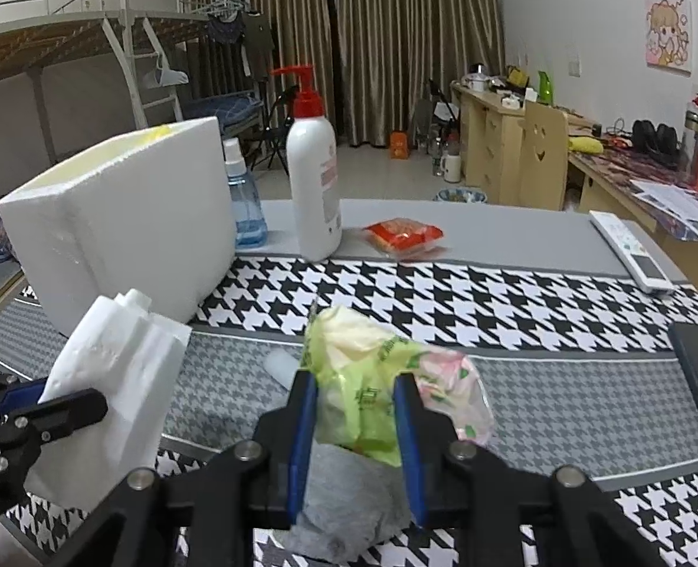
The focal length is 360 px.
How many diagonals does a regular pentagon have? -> A regular pentagon has five diagonals.
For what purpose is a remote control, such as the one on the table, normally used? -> Operating an appliance from afar.
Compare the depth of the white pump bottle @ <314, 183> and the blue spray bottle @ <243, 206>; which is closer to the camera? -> The white pump bottle
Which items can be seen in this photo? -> The photo shows a white foam box, a blue bottle, a white bottle with a red pump, a red packet, a white remote control, a green and white plastic wrapper, a grey cloth, and a bunk bed and desks in the background.
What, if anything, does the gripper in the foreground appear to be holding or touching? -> The gripper's jaws appear to be positioned at a crumpled, mostly green and white plastic wrapper, although it is unclear whether they are touching it.
